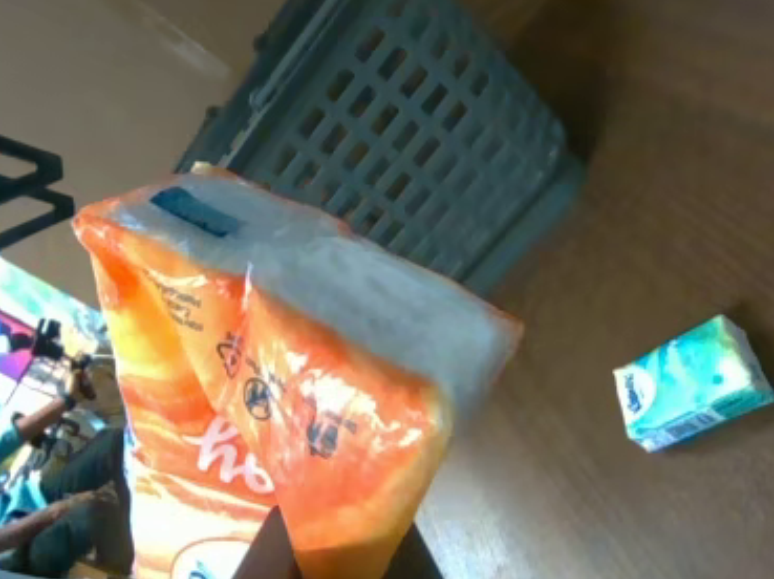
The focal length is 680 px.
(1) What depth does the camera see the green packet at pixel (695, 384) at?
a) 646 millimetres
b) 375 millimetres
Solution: b
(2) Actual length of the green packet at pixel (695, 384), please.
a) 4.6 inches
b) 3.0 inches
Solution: b
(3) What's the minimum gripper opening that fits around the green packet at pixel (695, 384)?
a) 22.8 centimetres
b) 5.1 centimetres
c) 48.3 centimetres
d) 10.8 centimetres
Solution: b
